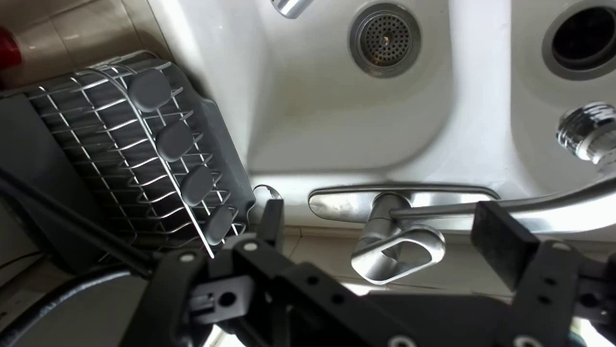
- Depth of the spout seen at [567, 210] from the viewer? Report lengths in inches.
- 8.0 in
- Depth of the handle seen at [371, 262] from the viewer? Report lengths in inches.
- 14.6 in
- Depth of the point at [180, 35] from the viewer? Report lengths in inches.
- 18.2 in
- Depth of the point at [220, 162] from the viewer? Report lengths in inches.
- 19.0 in
- Depth of the point at [203, 265] from the viewer? Report lengths in inches.
- 4.2 in
- Depth of the point at [429, 327] from the viewer? Report lengths in inches.
- 3.3 in
- The point at [203, 265] to the handle seen at [371, 262], how far? Report lengths in inches.
- 11.4 in
- For the point at [399, 189] and the point at [161, 86], which is farther from the camera?
- The point at [399, 189]
